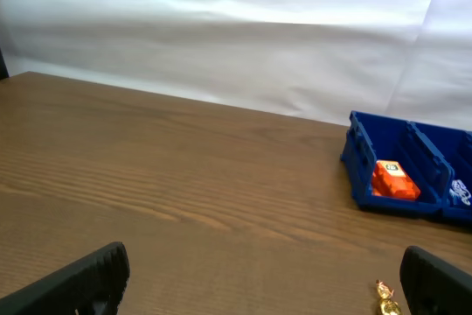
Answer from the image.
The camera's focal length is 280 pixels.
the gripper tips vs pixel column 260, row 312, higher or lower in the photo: Higher.
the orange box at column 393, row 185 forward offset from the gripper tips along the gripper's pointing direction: 25 cm.
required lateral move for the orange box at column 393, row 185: Right.
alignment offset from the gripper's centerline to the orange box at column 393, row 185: Right: 16 cm, down: 12 cm.
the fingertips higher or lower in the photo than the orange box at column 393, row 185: Lower.
